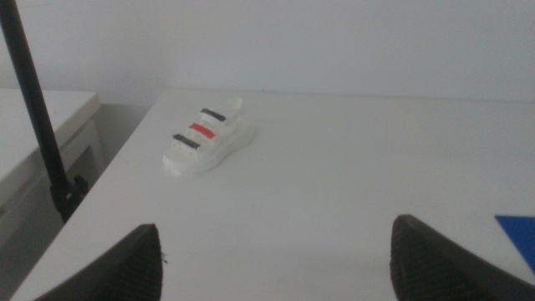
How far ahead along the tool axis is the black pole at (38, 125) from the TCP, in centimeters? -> 31.6 cm.
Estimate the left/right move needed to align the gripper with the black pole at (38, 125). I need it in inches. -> 10.4 in left.
